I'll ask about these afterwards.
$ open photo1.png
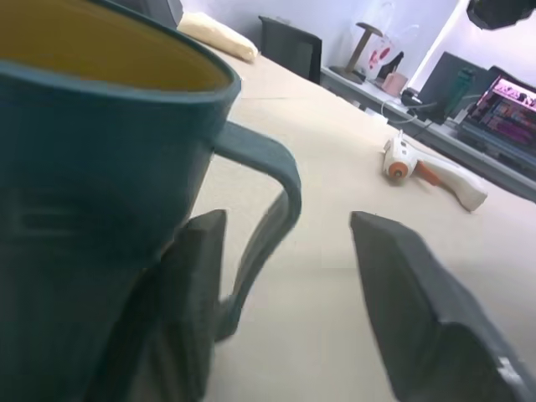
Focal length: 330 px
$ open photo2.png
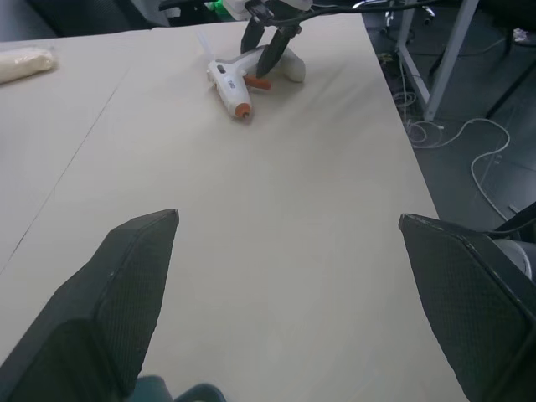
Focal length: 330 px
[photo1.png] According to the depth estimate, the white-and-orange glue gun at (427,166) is 422 mm from the camera.
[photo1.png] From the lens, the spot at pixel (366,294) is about 87 mm away.
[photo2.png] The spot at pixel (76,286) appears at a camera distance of 61 mm.
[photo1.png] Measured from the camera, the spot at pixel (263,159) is 81 mm away.
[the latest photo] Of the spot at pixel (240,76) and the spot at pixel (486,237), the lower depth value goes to the spot at pixel (486,237).
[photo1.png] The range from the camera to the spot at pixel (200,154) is 72 mm.
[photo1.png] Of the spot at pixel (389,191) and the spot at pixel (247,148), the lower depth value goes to the spot at pixel (247,148).
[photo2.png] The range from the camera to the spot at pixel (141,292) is 72 mm.
